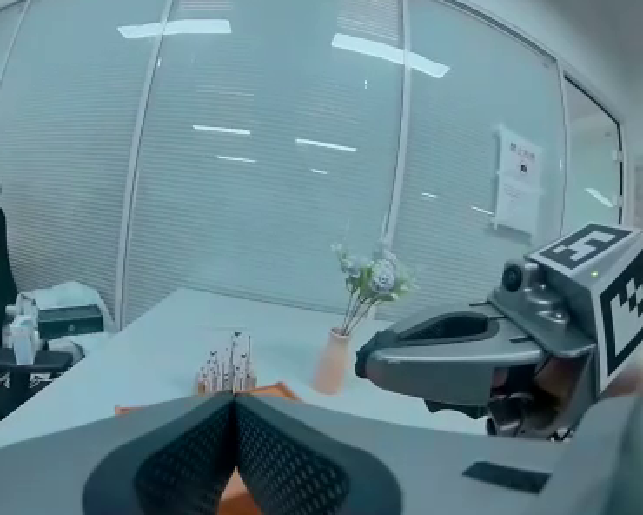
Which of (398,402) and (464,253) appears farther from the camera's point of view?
(464,253)

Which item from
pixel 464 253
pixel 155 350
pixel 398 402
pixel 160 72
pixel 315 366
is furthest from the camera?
pixel 464 253

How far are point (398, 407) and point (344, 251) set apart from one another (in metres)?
0.344

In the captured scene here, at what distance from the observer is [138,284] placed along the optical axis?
3.087ft

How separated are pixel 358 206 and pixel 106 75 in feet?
4.319

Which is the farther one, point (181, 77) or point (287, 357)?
point (181, 77)

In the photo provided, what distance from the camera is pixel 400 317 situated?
3.875ft

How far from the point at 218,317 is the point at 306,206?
0.555 metres

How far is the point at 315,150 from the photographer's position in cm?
103.2

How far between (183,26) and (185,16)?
0.066 metres

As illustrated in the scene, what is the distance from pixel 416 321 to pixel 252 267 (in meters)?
0.896

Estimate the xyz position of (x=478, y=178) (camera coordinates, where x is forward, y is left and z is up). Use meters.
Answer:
(1.199, -0.750, 0.358)

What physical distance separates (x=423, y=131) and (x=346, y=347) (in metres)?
1.017

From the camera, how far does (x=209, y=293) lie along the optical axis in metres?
0.971

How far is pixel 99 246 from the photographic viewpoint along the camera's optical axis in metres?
0.890

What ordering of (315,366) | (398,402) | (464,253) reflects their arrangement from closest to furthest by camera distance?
(398,402)
(315,366)
(464,253)

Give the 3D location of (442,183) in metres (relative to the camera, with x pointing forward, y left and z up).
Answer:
(1.160, -0.542, 0.318)

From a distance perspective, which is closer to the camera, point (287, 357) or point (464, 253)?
point (287, 357)

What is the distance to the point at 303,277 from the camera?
1.075 meters

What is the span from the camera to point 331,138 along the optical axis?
104.0 centimetres

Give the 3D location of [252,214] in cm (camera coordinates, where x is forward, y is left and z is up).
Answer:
(100.9, 26.7, 17.2)

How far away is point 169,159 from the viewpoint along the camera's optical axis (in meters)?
0.914

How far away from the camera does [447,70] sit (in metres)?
1.124
